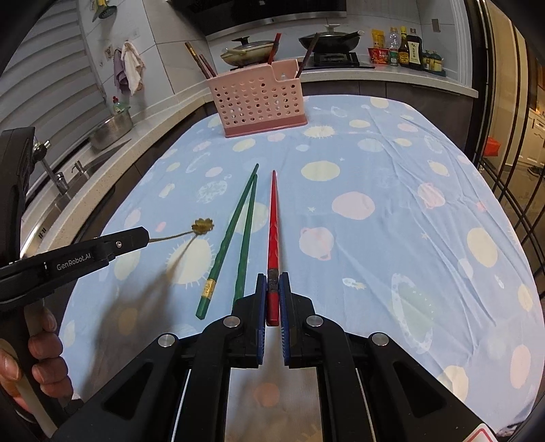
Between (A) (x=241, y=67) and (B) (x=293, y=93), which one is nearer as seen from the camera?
(B) (x=293, y=93)

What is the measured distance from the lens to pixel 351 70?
0.61 meters

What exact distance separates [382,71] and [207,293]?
96.2cm

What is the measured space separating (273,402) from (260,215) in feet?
0.63

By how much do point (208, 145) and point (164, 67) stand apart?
0.70 metres

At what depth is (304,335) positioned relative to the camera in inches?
2.79

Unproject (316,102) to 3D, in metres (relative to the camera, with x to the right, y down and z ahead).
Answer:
(0.110, -0.325, 0.469)

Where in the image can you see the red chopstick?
(273, 224)

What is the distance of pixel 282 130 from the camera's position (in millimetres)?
399

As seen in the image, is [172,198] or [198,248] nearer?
[198,248]

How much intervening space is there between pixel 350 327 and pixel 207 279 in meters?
0.14

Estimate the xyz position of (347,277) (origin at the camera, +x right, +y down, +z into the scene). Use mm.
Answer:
(64, 42, 171)

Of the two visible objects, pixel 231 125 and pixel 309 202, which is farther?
pixel 231 125

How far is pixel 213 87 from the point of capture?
34.8 cm

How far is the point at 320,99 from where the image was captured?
1.534ft

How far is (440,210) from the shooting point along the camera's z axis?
7.51 inches

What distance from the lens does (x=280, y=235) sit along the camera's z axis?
218mm

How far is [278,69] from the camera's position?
35.8cm

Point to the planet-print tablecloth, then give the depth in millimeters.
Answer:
(392, 211), 206 millimeters
